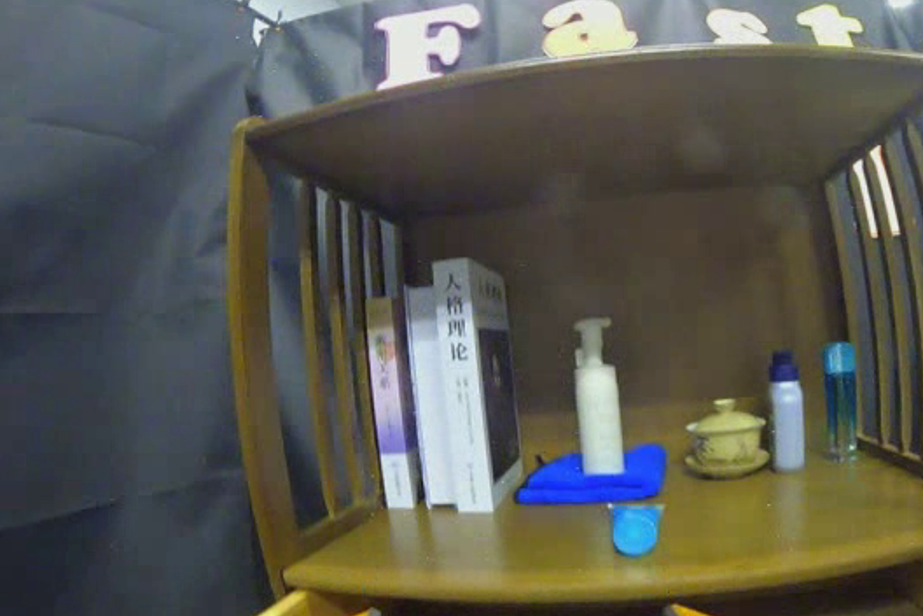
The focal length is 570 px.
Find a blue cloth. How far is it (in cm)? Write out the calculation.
Position in the image: (560, 483)
Opposite edges: (522, 486), (664, 469)
Apparent size = √((664 - 522)² + (486 - 469)²) = 143 px
True size ≈ 14.0 cm
Distance = focal length · true size / apparent size = 570 · 14.0 / 143 = 55.8 cm
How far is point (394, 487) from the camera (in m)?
0.56
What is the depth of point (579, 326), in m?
0.57
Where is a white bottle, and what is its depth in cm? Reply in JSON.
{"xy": [591, 378], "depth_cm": 56.7}
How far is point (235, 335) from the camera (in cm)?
36.1
